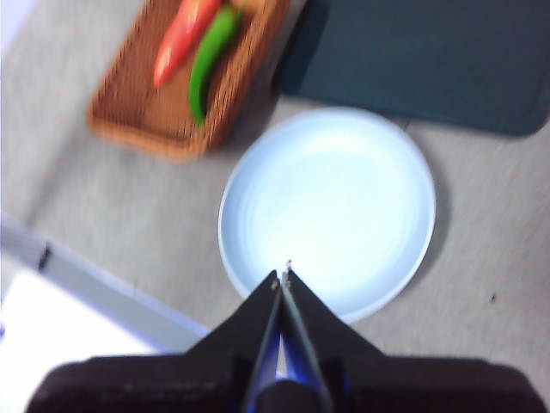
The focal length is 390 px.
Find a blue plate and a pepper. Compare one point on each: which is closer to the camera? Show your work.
Blue plate: pixel (326, 207), depth ≈ 36.5 cm
Pepper: pixel (208, 58), depth ≈ 45.4 cm
Depths: 36.5 < 45.4
Answer: blue plate
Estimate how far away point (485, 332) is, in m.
0.284
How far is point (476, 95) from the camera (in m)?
0.338
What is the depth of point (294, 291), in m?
0.111
